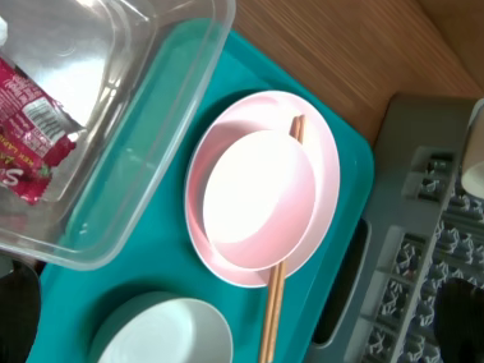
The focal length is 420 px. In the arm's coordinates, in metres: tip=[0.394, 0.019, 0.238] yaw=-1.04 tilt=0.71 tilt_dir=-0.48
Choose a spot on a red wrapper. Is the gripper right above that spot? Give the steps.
Red wrapper: pixel (14, 119)
Where the gripper would land: (42, 169)
Gap right in the picture ~ -0.015 m
Gap up in the picture ~ 0.032 m
Picture right, in the arm's axes = (cos(yaw), sin(yaw)) = (cos(-1.04), sin(-1.04)) = (0.506, -0.862)
Picture up, in the arm's axes = (-sin(yaw), cos(yaw)) = (0.862, 0.506)
Move = gap right * picture right + gap up * picture up = -0.015 * (0.506, -0.862) + 0.032 * (0.862, 0.506) = (0.020, 0.029) m
Goal = tip + move = (0.394, 0.019) + (0.020, 0.029) = (0.414, 0.048) m
Distance to move = sqrt(0.020**2 + 0.029**2) = 0.035 m
Lined up (within 0.02 m)? 0.035 >= 0.02, so no
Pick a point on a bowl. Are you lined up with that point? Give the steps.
Bowl: pixel (261, 185)
Where the gripper would land: (42, 169)
Gap right in the picture ~ 0.197 m
Gap up in the picture ~ -0.034 m
Picture right, in the arm's axes = (cos(yaw), sin(yaw)) = (cos(-1.04), sin(-1.04)) = (0.506, -0.862)
Picture up, in the arm's axes = (-sin(yaw), cos(yaw)) = (0.862, 0.506)
Move = gap right * picture right + gap up * picture up = 0.197 * (0.506, -0.862) + (-0.034) * (0.862, 0.506) = (0.070, -0.187) m
Goal = tip + move = (0.394, 0.019) + (0.070, -0.187) = (0.464, -0.168) m
Distance to move = sqrt(0.070**2 + (-0.187)**2) = 0.200 m
Lined up (within 0.02 m)? 0.200 >= 0.02, so no
